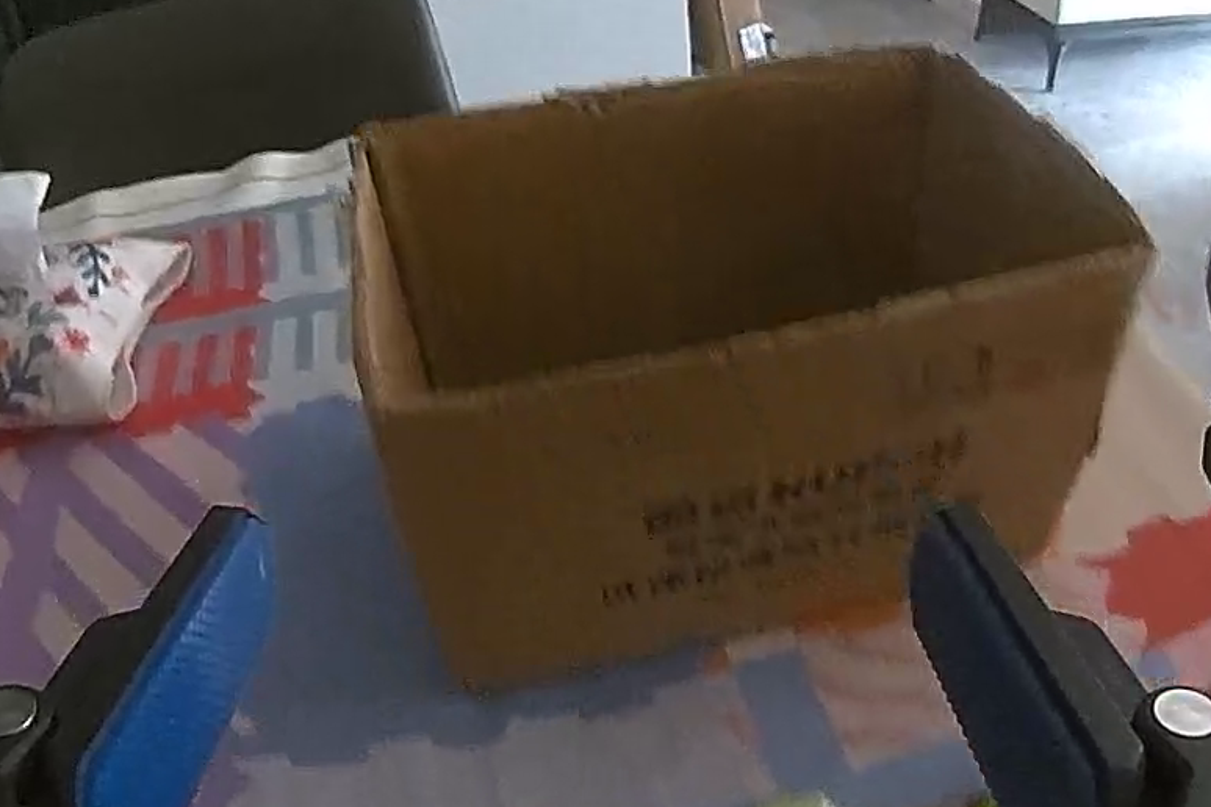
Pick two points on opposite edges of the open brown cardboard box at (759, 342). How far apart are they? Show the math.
True size ≈ 20.5 cm
Opposite edges: (712, 73), (809, 628)
Apparent size = √((809 - 712)² + (628 - 73)²) = 563 px
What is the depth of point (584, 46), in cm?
149.6
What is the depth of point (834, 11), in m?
2.717
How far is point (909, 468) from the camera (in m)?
0.275
